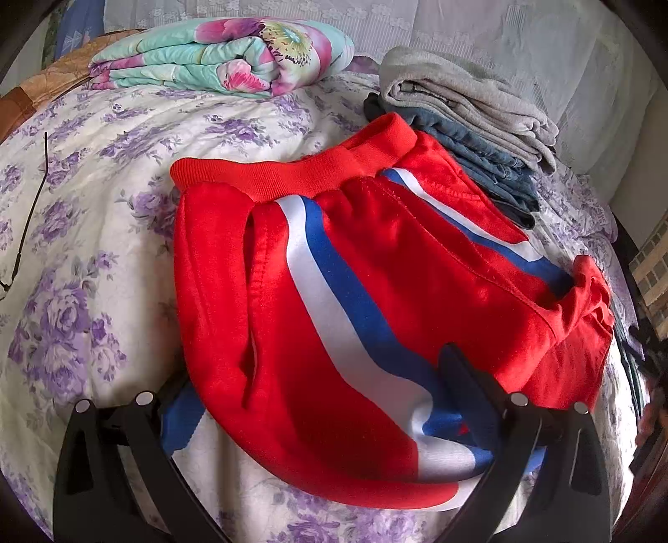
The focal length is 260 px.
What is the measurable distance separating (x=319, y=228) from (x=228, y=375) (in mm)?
95

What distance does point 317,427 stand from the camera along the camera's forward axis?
7.7 centimetres

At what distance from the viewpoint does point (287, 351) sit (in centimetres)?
9.9

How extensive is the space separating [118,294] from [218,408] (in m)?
0.063

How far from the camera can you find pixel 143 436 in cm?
4.5

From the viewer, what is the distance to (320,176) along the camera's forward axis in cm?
16.3

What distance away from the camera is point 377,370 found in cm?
9.7

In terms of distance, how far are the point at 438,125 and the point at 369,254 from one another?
182 millimetres

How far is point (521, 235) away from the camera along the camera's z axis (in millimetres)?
231

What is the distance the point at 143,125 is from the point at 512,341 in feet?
1.030

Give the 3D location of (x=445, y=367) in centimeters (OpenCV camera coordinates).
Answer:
(4.7, 3.9, 9.5)

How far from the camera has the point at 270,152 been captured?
170 millimetres

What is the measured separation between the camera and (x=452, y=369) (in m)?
0.090

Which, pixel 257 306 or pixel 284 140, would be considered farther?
pixel 284 140

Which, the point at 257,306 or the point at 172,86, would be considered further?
the point at 172,86

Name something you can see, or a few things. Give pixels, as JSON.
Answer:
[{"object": "folded floral quilt", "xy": [221, 59]}]

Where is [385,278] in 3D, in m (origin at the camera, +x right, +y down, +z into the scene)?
(0.028, 0.002, 0.134)

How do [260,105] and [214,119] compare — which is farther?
[260,105]
